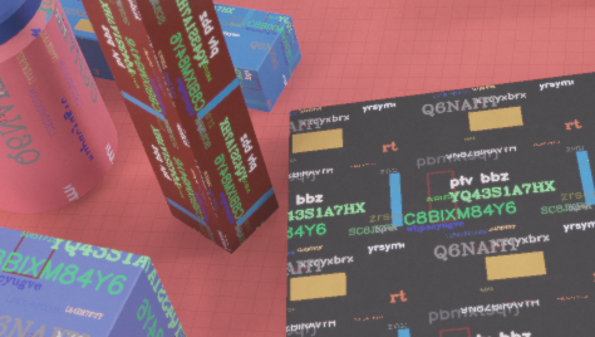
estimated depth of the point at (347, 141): 65 cm
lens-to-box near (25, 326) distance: 55 cm
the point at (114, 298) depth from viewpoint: 55 cm
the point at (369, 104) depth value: 66 cm
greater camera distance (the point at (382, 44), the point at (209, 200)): the point at (382, 44)
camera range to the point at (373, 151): 64 cm
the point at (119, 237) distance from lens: 67 cm
